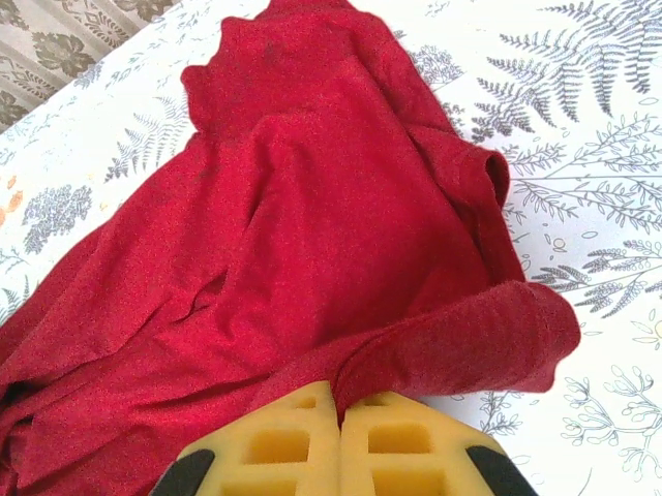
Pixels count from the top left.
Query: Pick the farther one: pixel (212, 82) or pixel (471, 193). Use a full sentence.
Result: Of pixel (212, 82) and pixel (471, 193), the more remote from the camera is pixel (212, 82).
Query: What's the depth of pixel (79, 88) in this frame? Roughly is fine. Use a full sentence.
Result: As far as I can tell, pixel (79, 88) is 53 centimeters from the camera.
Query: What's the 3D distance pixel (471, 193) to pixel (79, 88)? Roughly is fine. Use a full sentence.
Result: Pixel (471, 193) and pixel (79, 88) sit about 54 centimeters from each other.
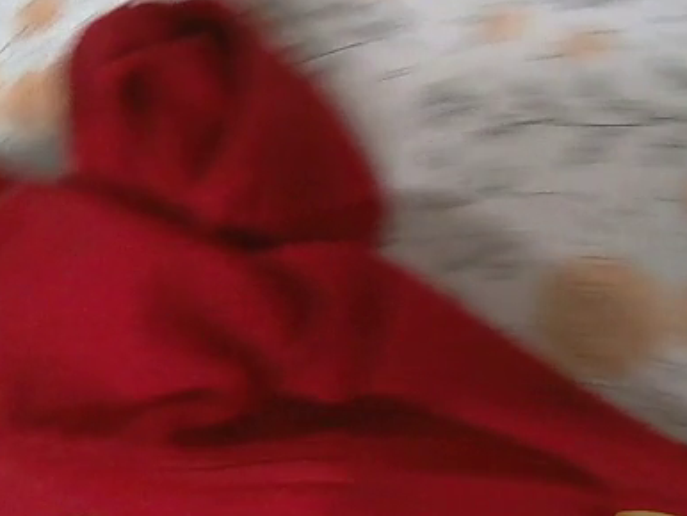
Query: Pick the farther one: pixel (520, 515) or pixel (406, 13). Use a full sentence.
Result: Of pixel (520, 515) and pixel (406, 13), the more remote from the camera is pixel (406, 13).
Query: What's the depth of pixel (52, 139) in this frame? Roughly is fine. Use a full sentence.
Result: As far as I can tell, pixel (52, 139) is 27 centimeters from the camera.
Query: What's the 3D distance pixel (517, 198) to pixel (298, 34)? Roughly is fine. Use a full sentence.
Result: Pixel (517, 198) and pixel (298, 34) sit about 10 centimeters from each other.
